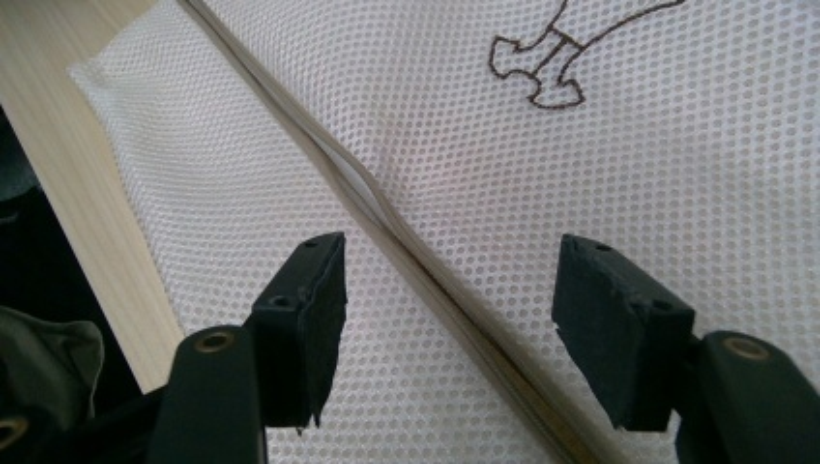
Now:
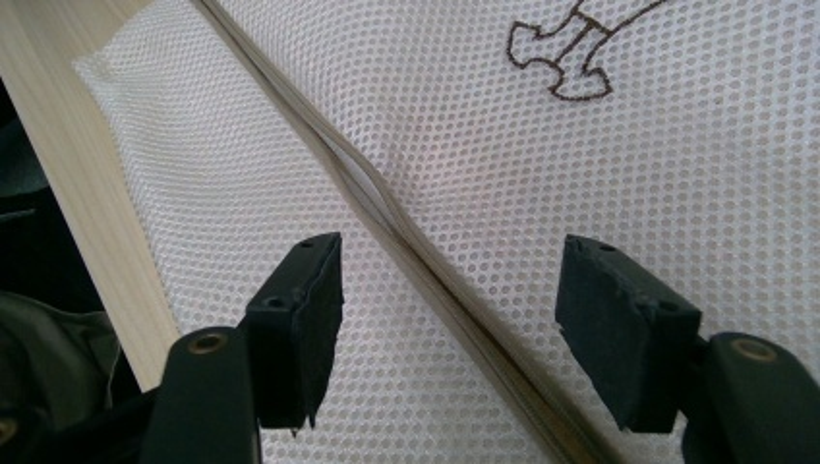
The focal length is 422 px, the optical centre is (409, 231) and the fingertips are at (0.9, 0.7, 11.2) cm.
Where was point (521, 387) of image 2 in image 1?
[516, 382]
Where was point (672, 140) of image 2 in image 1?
[638, 144]
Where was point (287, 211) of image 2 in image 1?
[283, 211]
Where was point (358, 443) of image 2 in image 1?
[362, 439]
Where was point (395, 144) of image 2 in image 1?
[385, 148]
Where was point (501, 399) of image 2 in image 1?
[498, 394]
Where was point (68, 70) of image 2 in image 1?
[62, 76]
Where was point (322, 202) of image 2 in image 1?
[317, 202]
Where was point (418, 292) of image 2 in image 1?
[416, 293]
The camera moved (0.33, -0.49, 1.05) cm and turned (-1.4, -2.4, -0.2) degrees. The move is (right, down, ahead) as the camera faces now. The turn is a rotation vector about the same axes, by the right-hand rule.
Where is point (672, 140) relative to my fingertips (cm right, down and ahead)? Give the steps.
Same point in image 1: (638, 144)
Lens distortion: small
With the camera's turn undone = (638, 144) rotated by (1.4, 2.4, 0.2) degrees = (663, 132)
Disparity in x = 663 - 672 = -9 px, too small to triangulate
Estimated depth ~ 13.7 cm
Right of the camera = (x - centre x) * depth / focal length = (672 - 409) * 13.7 / 422 = 8.5 cm
Down from the camera = (y - centre y) * depth / focal length = (140 - 231) * 13.7 / 422 = -3.0 cm
Offset = (right, down, depth) - fingertips = (8.5, -3.0, 13.7) - (0.9, 0.7, 11.2) = (7.6, -3.7, 2.5) cm
Is that point where the fingertips would close? no
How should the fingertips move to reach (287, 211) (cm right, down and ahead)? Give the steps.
Same point in image 1: (283, 211)
Lens distortion: small
With the camera's turn undone = (283, 211) rotated by (1.4, 2.4, 0.2) degrees = (302, 201)
Disparity in x = 302 - 287 = 15 px
Pixels from centre = 302 - 409 = -107 px
Depth = (focal length * move right - pixels from centre * move ahead) / disparity = (422 * 0.33 - (-107) * 1.05) / 15 = (139.26 - (-112.35)) / 15 = 251.61 / 15 = 16.8 cm
Right of the camera = (x - centre x) * depth / focal length = (287 - 409) * 16.8 / 422 = -4.9 cm
Down from the camera = (y - centre y) * depth / focal length = (211 - 231) * 16.8 / 422 = -0.8 cm
Offset = (right, down, depth) - fingertips = (-4.9, -0.8, 16.8) - (0.9, 0.7, 11.2) = (-5.8, -1.5, 5.6) cm
Is that point where the fingertips would close? no
